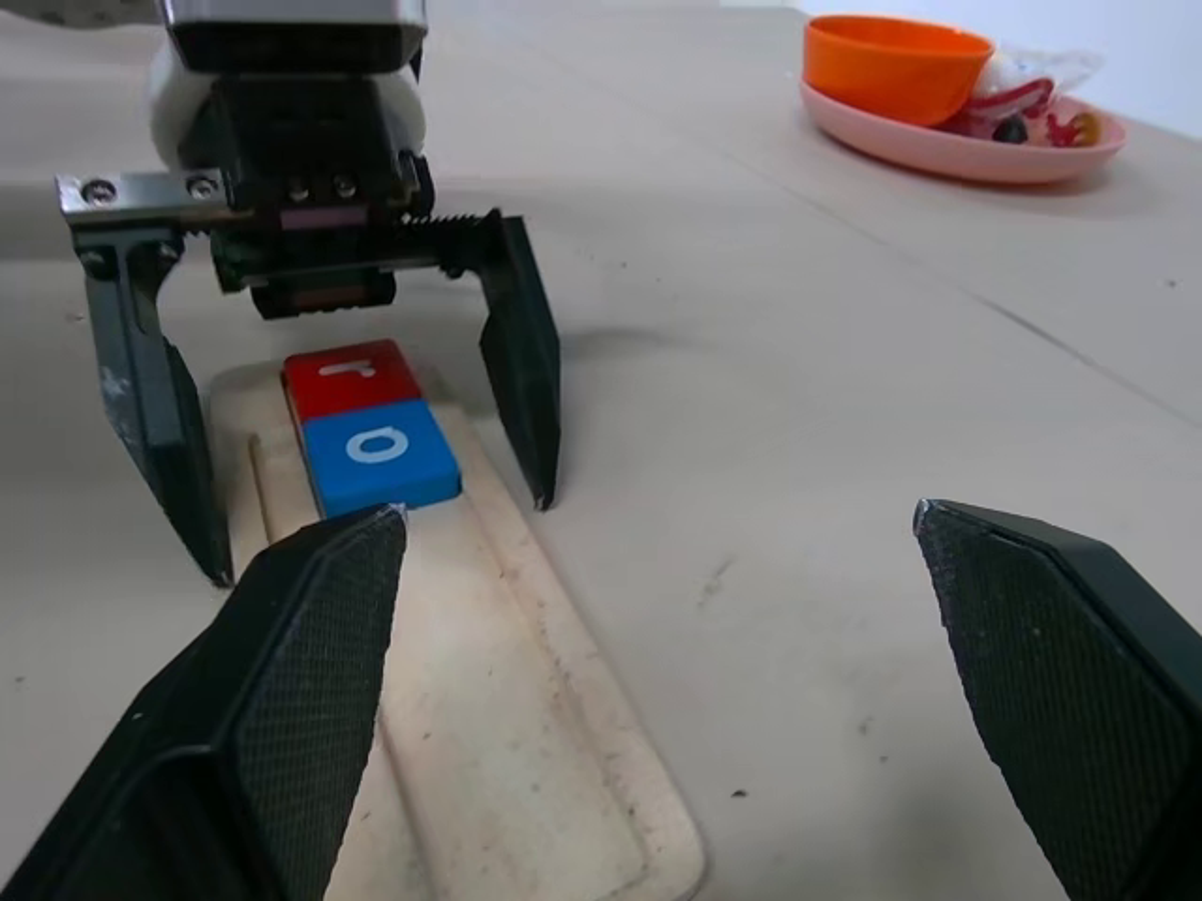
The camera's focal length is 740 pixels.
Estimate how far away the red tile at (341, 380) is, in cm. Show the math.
True span: about 3.2 cm
Edges: (287, 392), (407, 366)
Apparent span = sqrt((407 - 287)^2 + (392 - 366)^2) = 123 px
Distance = focal length * true span / apparent span = 740 * 3.2 / 123 = 19.3 cm
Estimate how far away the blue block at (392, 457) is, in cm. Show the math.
True span: about 3.2 cm
Edges: (310, 474), (447, 446)
Apparent span = sqrt((447 - 310)^2 + (474 - 446)^2) = 140 px
Distance = focal length * true span / apparent span = 740 * 3.2 / 140 = 16.9 cm
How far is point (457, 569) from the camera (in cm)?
16.2
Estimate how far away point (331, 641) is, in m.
0.075
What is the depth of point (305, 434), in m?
0.182
